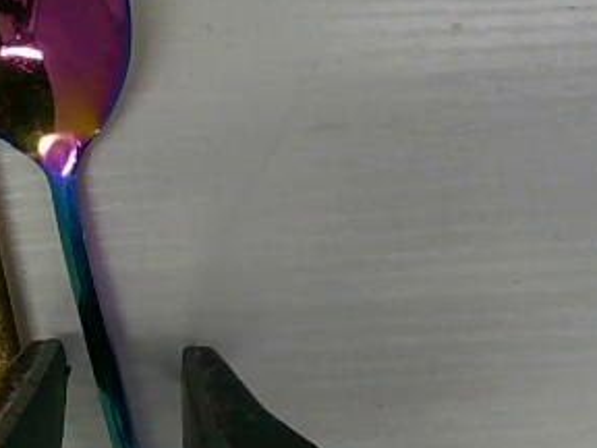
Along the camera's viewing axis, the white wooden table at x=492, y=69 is 14.2 cm out.
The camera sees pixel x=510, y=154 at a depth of 14.6 cm.
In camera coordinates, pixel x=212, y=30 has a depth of 13.4 cm.
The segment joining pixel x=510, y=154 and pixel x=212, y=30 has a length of 5.4 cm.
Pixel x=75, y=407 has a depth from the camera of 14.6 cm.
